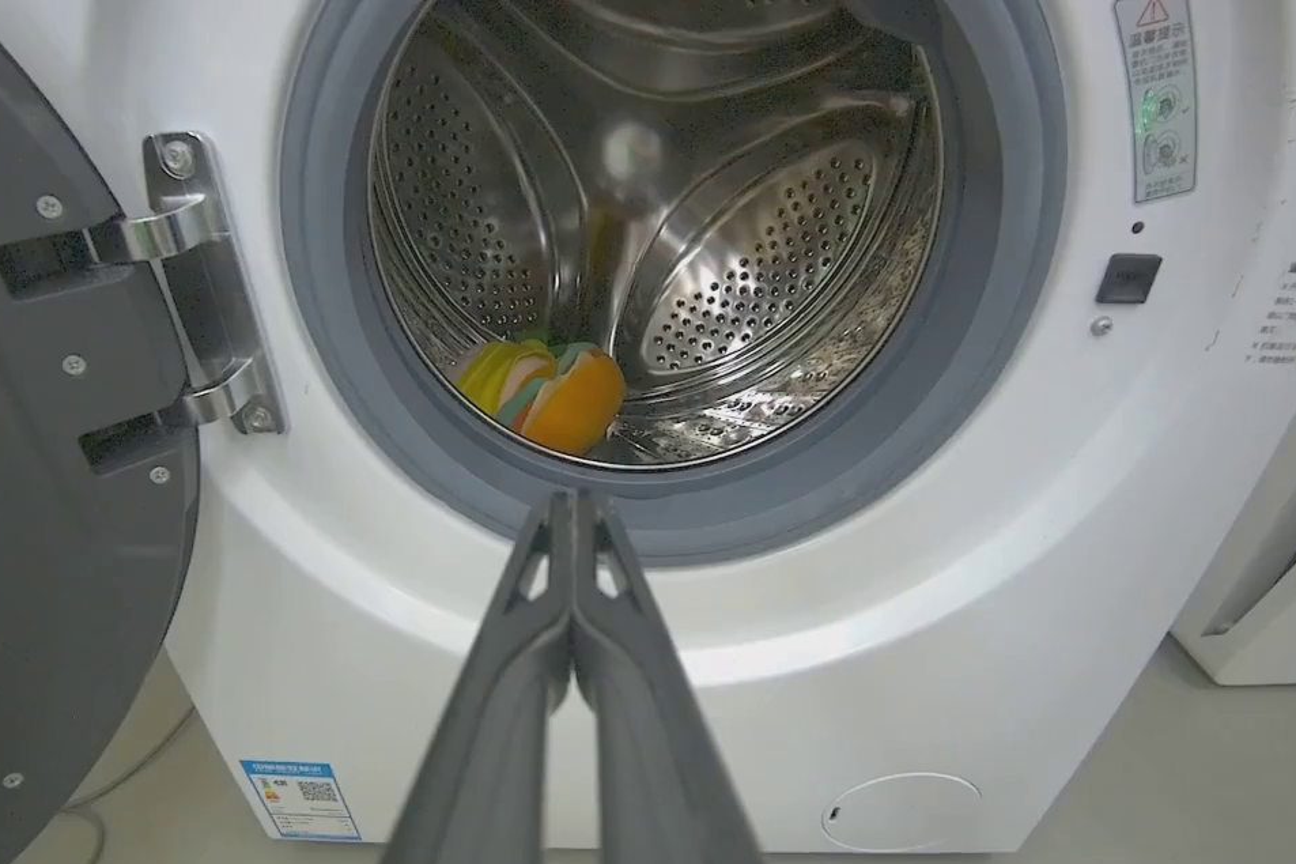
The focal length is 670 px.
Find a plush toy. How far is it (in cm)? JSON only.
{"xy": [540, 389], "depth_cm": 54.1}
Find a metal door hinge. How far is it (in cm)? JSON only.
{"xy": [177, 240], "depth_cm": 27.2}
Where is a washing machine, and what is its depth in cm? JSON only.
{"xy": [956, 242], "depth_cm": 32.1}
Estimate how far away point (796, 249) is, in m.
0.675
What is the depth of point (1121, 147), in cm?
26.0
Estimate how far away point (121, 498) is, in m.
0.282
